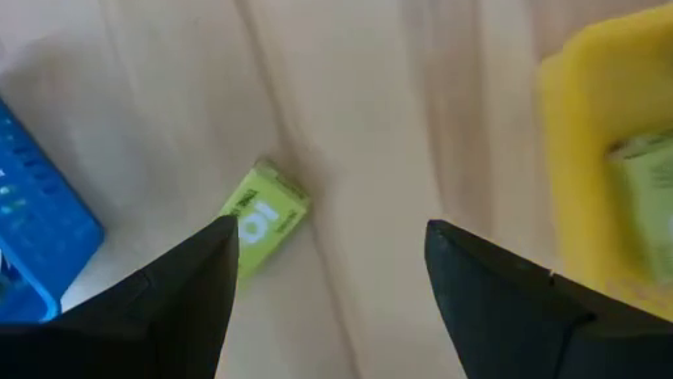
Distance the end effector must still advance to come level with the small yellow-green box at (664,206)? About 0.058 meters, forward only.
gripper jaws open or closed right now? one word Open
Which way is the small yellow-green box at (664,206), left or right of the gripper jaws? The small yellow-green box at (664,206)? right.
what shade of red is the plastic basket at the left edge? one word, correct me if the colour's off Blue
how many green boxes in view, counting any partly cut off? Two green boxes
